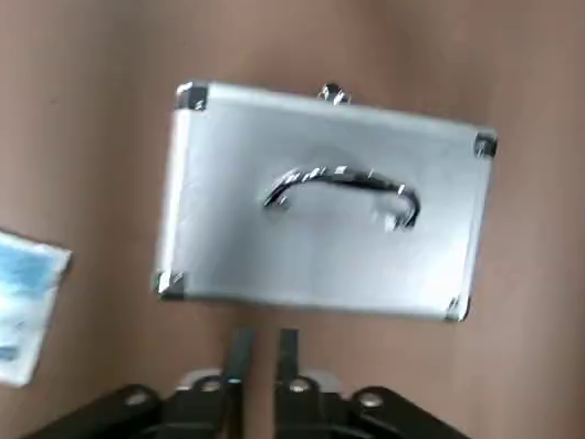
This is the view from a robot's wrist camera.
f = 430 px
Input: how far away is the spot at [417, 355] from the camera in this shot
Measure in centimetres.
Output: 52 cm from the camera.
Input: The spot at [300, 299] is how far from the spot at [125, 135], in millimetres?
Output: approx 248 mm
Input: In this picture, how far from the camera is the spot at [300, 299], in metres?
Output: That's 0.33 m.
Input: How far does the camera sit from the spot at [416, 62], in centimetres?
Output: Around 47 cm.
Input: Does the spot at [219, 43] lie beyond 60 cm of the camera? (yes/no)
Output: no
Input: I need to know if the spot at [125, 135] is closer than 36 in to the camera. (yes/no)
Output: yes
